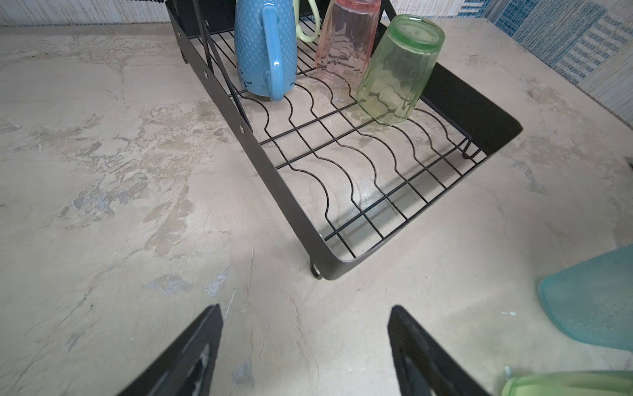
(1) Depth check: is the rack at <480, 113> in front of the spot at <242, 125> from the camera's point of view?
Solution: No
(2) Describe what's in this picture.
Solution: A black wire rack holding a blue mug, a light green-handled mug and pink and green tumblers sits on a worn pale surface, with a teal cup and a green item at the right edge and two dark gripper fingers at the bottom.
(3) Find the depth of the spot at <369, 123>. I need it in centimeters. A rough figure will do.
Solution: 32
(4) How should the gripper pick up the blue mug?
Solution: By the handle, lifting straight up gently
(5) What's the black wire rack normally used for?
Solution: It's normally used to hold washed cups and dishes while they drain and dry.
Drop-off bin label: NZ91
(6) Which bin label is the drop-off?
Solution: NZ91
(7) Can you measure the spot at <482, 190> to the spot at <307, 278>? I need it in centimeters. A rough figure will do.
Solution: 26
